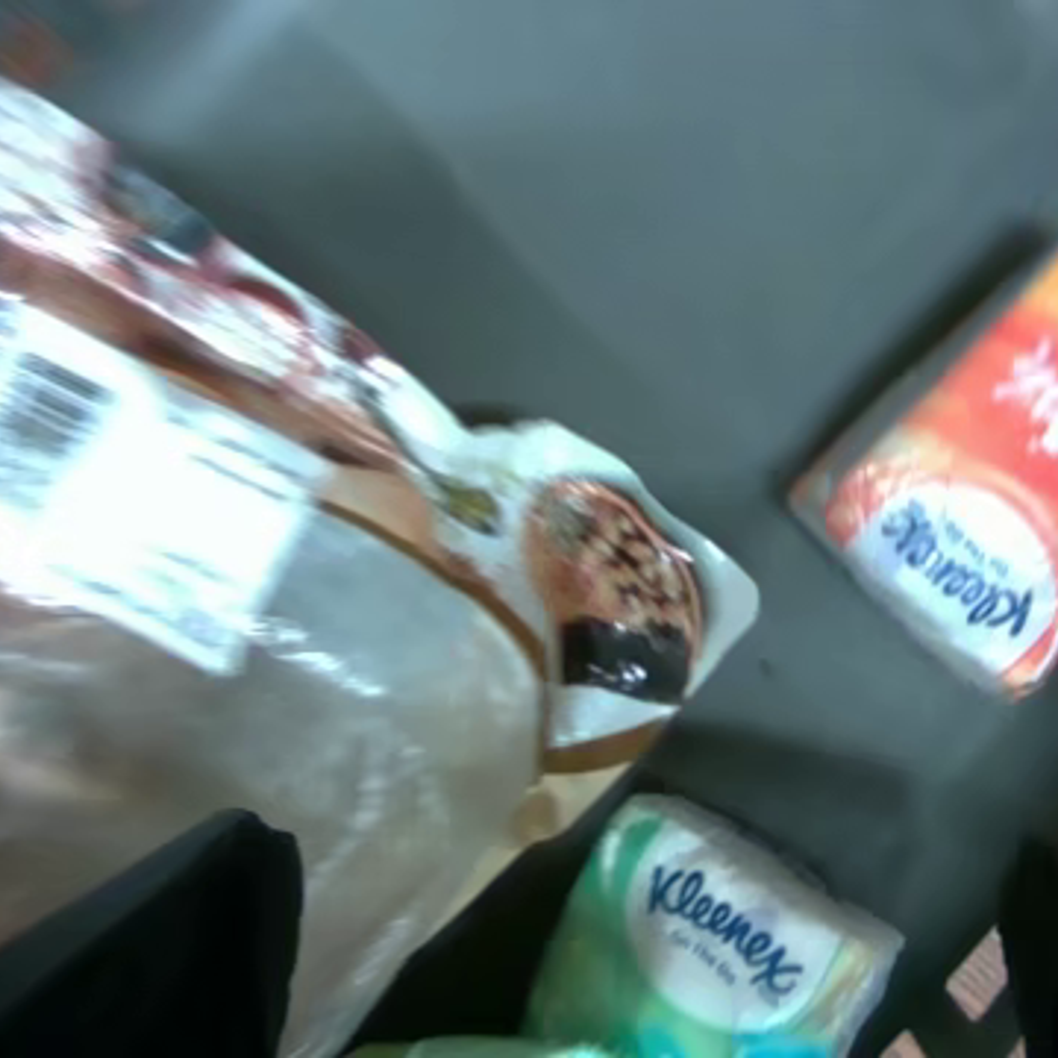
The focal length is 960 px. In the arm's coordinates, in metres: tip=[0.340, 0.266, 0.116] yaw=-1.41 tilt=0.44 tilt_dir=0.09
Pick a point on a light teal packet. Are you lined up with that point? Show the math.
Light teal packet: pixel (712, 965)
Going straight down, the gripper lands at: (623, 716)
Error right in the image ≈ 0.015 m
Error up in the image ≈ -0.040 m
Image right, in the arm's axes = (cos(yaw), sin(yaw)) = (cos(-1.41), sin(-1.41)) = (0.160, -0.987)
Image up, in the arm's axes = (-sin(yaw), cos(yaw)) = (0.987, 0.160)
Move = error right × image right + error up × image up = 0.015 × (0.160, -0.987) + (-0.040) × (0.987, 0.160) = (-0.037, -0.021) m
Goal = tip + move = (0.340, 0.266) + (-0.037, -0.021) = (0.303, 0.245) m
Length of the move = √((-0.037)² + (-0.021)²) = 0.043 m
Lined up (within 0.02 m)? 0.043 ≥ 0.02, so no
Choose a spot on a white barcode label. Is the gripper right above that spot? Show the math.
White barcode label: pixel (119, 498)
Going straight down, the gripper lands at: (623, 716)
Error right in the image ≈ -0.075 m
Error up in the image ≈ 0.038 m
Image right, in the arm's axes = (cos(yaw), sin(yaw)) = (cos(-1.41), sin(-1.41)) = (0.160, -0.987)
Image up, in the arm's axes = (-sin(yaw), cos(yaw)) = (0.987, 0.160)
Move = error right × image right + error up × image up = -0.075 × (0.160, -0.987) + 0.038 × (0.987, 0.160) = (0.026, 0.080) m
Goal = tip + move = (0.340, 0.266) + (0.026, 0.080) = (0.366, 0.346) m
Length of the move = √(0.026² + 0.080²) = 0.084 m
Lined up (within 0.02 m)? 0.084 ≥ 0.02, so no
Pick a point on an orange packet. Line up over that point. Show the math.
Orange packet: pixel (994, 504)
Going straight down, the gripper lands at: (623, 716)
Error right in the image ≈ 0.064 m
Error up in the image ≈ 0.038 m
Image right, in the arm's axes = (cos(yaw), sin(yaw)) = (cos(-1.41), sin(-1.41)) = (0.160, -0.987)
Image up, in the arm's axes = (-sin(yaw), cos(yaw)) = (0.987, 0.160)
Move = error right × image right + error up × image up = 0.064 × (0.160, -0.987) + 0.038 × (0.987, 0.160) = (0.048, -0.057) m
Goal = tip + move = (0.340, 0.266) + (0.048, -0.057) = (0.388, 0.209) m
Length of the move = √(0.048² + (-0.057)²) = 0.075 m
Lined up already (within 0.02 m)? 0.075 ≥ 0.02, so no
